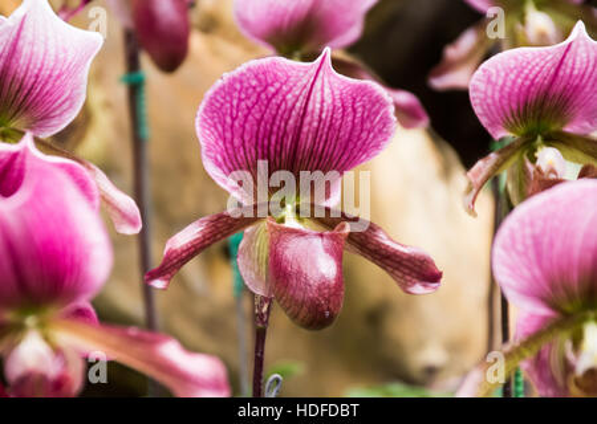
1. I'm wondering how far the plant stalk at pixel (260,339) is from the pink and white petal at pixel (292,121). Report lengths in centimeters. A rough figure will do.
8 cm
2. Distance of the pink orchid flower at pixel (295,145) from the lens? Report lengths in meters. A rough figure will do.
0.39 m
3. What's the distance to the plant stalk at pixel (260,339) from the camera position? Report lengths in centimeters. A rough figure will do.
40 cm
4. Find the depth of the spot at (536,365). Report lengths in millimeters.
380 mm
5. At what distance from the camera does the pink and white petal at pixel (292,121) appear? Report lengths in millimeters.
387 mm
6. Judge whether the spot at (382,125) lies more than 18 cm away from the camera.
Yes
